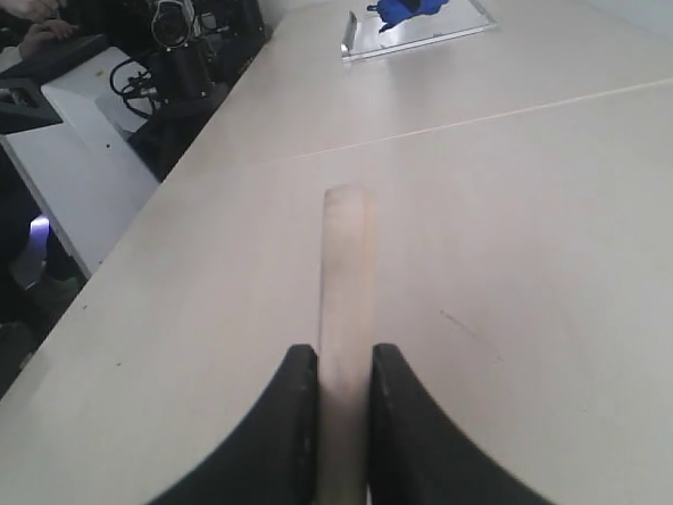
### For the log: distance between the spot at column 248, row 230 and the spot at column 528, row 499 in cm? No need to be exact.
53

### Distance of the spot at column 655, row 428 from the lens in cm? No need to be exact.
29

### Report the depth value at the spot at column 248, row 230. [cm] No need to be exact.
58

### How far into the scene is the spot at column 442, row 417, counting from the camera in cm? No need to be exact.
9

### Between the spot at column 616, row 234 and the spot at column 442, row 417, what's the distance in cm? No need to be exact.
40

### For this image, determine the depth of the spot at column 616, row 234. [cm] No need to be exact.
43

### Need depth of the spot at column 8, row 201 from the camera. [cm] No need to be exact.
172

